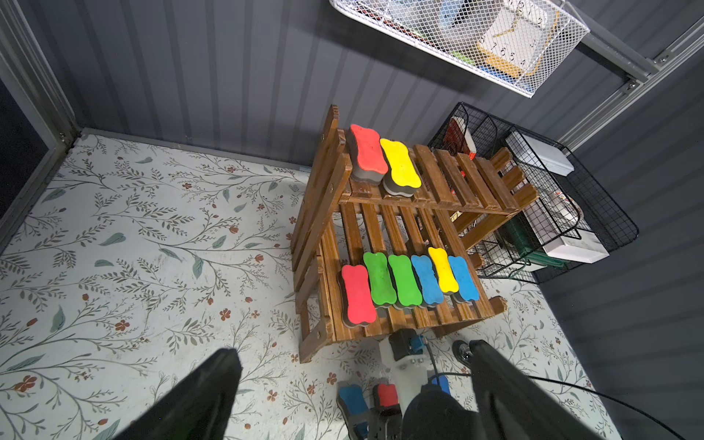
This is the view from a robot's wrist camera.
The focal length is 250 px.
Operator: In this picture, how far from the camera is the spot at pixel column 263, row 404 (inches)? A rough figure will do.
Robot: 14
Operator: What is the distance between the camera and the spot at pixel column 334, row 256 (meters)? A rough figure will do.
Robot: 0.35
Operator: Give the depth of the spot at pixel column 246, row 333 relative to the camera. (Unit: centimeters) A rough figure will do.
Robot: 39
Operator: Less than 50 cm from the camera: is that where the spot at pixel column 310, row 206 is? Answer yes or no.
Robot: Yes
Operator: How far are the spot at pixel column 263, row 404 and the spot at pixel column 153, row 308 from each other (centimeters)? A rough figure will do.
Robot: 21
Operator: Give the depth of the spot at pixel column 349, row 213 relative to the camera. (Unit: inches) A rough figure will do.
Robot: 15
